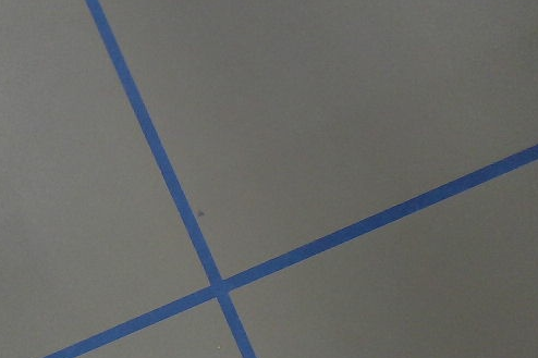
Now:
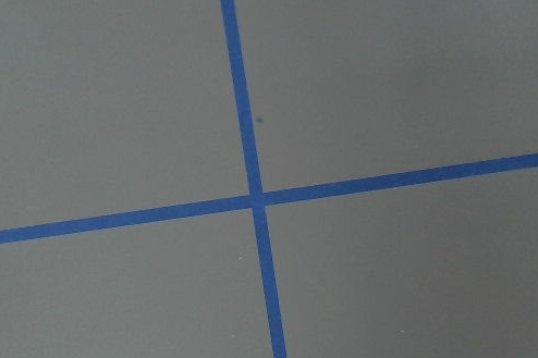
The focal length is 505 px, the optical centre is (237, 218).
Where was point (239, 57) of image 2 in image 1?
[166, 162]
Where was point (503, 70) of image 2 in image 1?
[417, 102]
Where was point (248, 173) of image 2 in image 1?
[204, 266]
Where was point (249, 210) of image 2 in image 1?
[215, 300]
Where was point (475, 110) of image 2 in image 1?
[401, 148]
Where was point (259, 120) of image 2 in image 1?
[201, 214]
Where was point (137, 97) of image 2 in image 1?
[87, 224]
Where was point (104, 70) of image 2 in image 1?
[52, 208]
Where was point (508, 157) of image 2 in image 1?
[447, 183]
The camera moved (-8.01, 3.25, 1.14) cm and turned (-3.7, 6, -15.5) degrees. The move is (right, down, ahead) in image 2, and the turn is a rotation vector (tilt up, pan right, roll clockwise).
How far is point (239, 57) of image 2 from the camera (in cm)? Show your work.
Match in image 1: (166, 162)
Lens distortion: small
With the camera's turn undone = (166, 162) rotated by (3.7, -6, 15.5) degrees = (133, 103)
Parallax in x = 133 - 239 = -106 px
Pixels from centre = 133 - 237 = -104 px
Depth = (focal length × move right - pixels from centre × move ahead) / parallax = (505 × (-8.01) - (-104) × 1.14) / (-106) = (-4045.05 - (-118.56)) / (-106) = -3926.49 / (-106) = 37.0 cm
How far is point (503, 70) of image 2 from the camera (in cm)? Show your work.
Match in image 1: (417, 102)
Lens distortion: small
With the camera's turn undone = (417, 102) rotated by (3.7, -6, 15.5) degrees = (390, 117)
Parallax in x = 390 - 503 = -113 px
Pixels from centre = 390 - 237 = 153 px
Depth = (focal length × move right - pixels from centre × move ahead) / parallax = (505 × (-8.01) - 153 × 1.14) / (-113) = (-4045.05 - 174.42) / (-113) = -4219.47 / (-113) = 37.3 cm
